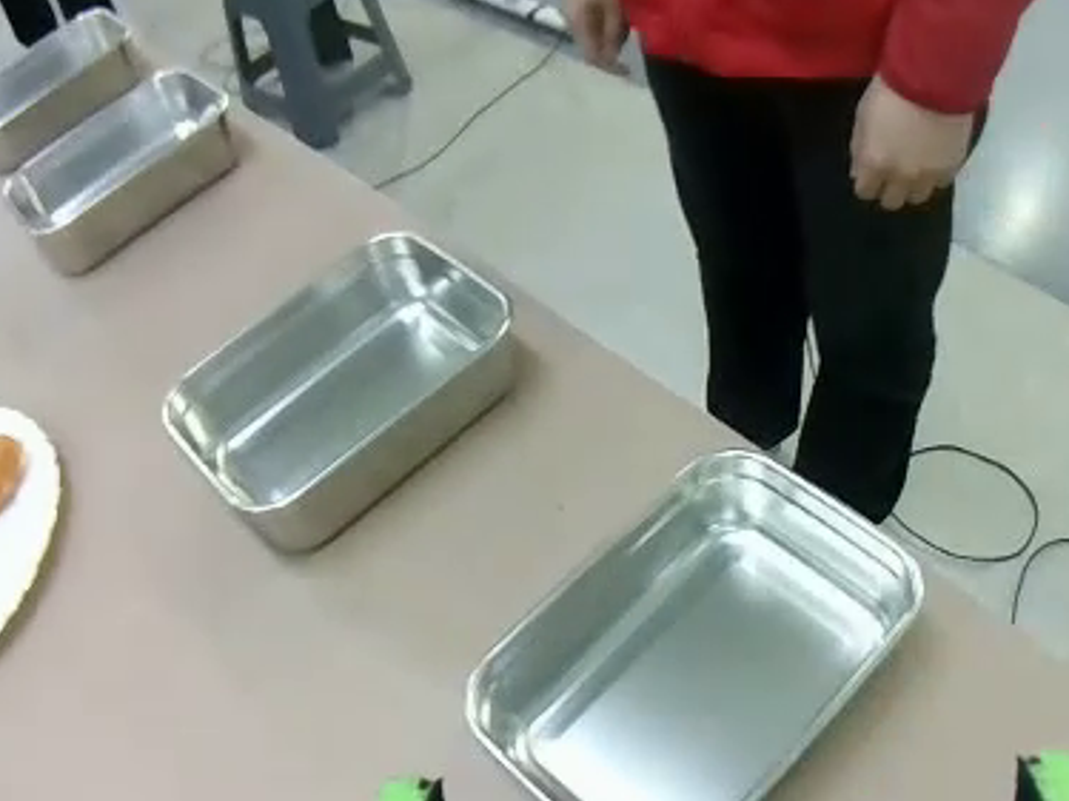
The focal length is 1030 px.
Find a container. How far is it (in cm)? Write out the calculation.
Pixel: (317, 409)
Edges: (217, 489), (480, 279)
Apparent size = √((480 - 217)² + (489 - 279)²) = 337 px
Physical size ≈ 19.2 cm
Depth = focal length × physical size / apparent size = 1030 × 19.2 / 337 = 58.7 cm
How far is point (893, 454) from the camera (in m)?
1.308
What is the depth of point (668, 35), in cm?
80.7
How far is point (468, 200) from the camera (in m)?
2.057
